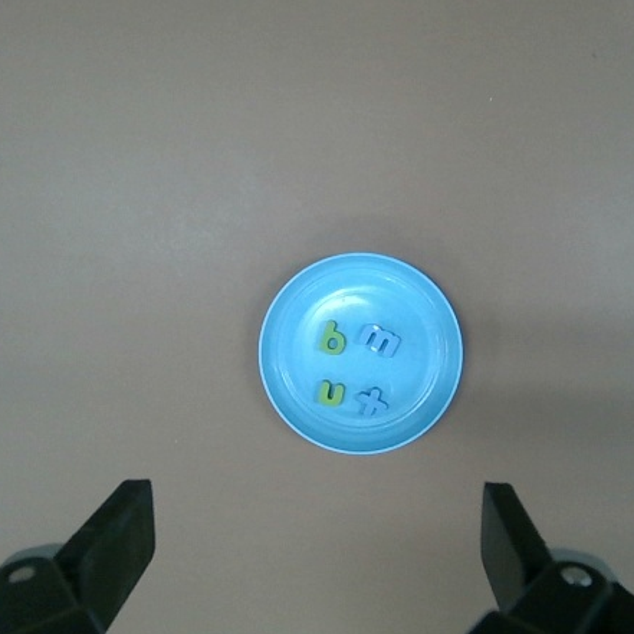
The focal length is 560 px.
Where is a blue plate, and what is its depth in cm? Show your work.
Pixel: (358, 341)
Opposite edges: (259, 353), (462, 353)
Size in the image = 462 − 259 = 203 px
Physical size ≈ 19.9 cm
Distance = focal length × physical size / size in the image = 560 × 19.9 / 203 = 54.9 cm
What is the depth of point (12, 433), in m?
0.588
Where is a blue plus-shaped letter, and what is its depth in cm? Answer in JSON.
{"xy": [374, 404], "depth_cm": 56.7}
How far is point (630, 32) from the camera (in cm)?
54.6
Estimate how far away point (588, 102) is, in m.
0.551
